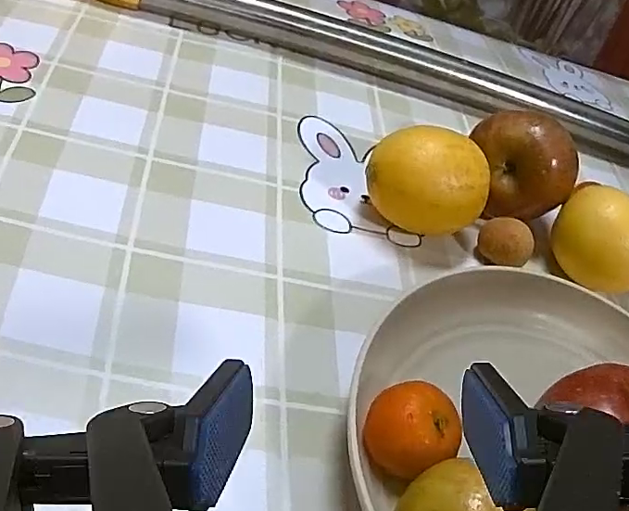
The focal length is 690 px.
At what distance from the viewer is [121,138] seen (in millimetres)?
333

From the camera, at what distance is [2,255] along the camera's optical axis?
260 mm

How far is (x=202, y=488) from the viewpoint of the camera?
0.10 metres

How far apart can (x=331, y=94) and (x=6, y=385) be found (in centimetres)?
27.8

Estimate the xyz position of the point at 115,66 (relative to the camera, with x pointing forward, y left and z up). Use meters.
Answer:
(0.373, 0.115, 0.106)

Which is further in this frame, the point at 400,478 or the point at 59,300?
the point at 59,300

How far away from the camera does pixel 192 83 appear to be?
387mm

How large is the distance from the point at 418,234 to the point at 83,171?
16.5cm

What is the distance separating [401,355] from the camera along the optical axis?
276 millimetres

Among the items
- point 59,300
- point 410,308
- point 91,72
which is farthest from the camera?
point 91,72

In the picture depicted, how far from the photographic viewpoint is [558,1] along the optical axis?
0.80m

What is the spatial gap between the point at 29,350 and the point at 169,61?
8.60 inches

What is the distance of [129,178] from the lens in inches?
12.43

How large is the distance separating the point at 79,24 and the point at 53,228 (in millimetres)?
176

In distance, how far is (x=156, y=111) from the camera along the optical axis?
35.7cm

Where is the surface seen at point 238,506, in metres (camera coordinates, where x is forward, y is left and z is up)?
(0.223, 0.026, -0.085)

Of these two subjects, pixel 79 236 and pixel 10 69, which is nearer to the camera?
pixel 79 236

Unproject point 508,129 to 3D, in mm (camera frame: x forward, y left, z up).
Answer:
(358, -104, 67)

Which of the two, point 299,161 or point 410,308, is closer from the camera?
point 410,308

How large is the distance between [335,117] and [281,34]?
7.6cm

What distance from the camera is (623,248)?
1.123 ft

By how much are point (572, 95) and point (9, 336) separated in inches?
19.87

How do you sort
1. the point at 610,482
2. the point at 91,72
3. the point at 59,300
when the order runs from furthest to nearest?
1. the point at 91,72
2. the point at 59,300
3. the point at 610,482
